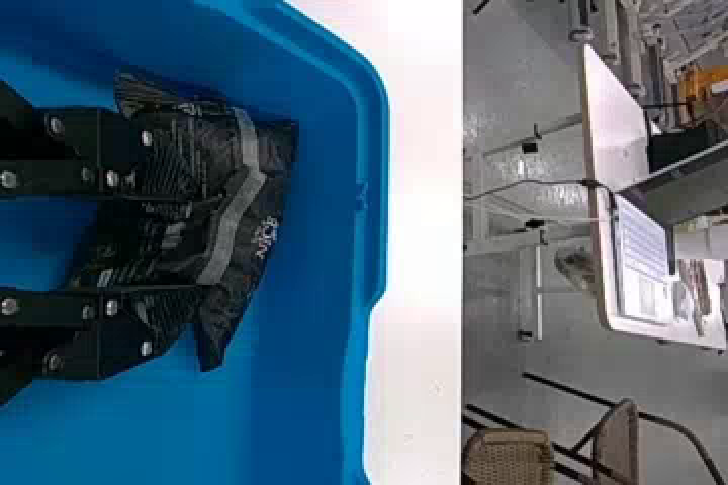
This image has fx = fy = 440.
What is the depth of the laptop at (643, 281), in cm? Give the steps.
Physical size ~ 24.3 cm
Opposite edges: (638, 209), (646, 322)
Size in pixels = sqrt((646 - 638)**2 + (322 - 209)**2) = 113 px
Depth = focal length * physical size / size in pixels = 440 * 24.3 / 113 = 94.6 cm
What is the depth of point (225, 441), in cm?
22.9
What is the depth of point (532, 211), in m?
2.247
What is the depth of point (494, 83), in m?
2.146
